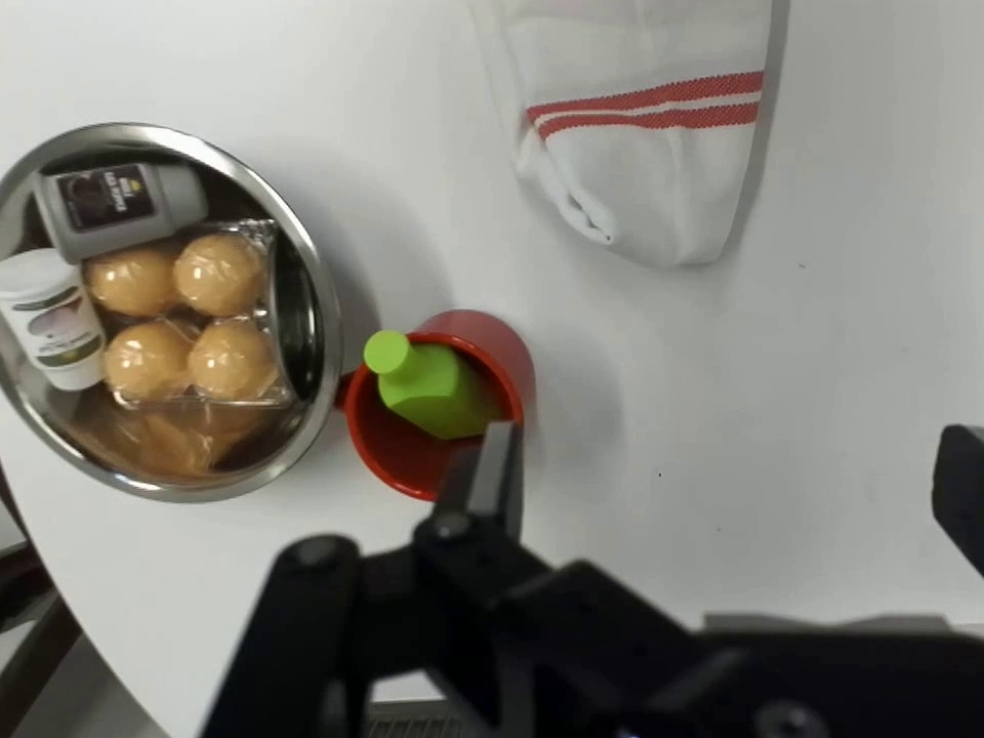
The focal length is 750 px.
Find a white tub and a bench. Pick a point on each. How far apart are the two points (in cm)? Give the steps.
White tub: at (47, 317), depth ~ 40.6 cm
Bench: at (848, 328), depth ~ 42.3 cm
Gap in the image plane ~ 43.8 cm
Depth gap = 42.3 - 40.6 = 1.7 cm
Straight-line distance = sqrt(gap in the image plane**2 + depth gap**2) = sqrt(43.8**2 + 1.7**2) = 43.8 cm
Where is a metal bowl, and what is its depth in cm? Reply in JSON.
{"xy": [171, 493], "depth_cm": 40.8}
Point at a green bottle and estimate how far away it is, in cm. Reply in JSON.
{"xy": [428, 383], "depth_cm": 36.9}
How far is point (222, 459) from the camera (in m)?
0.41
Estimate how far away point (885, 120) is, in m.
0.39
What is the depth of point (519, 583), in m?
0.10
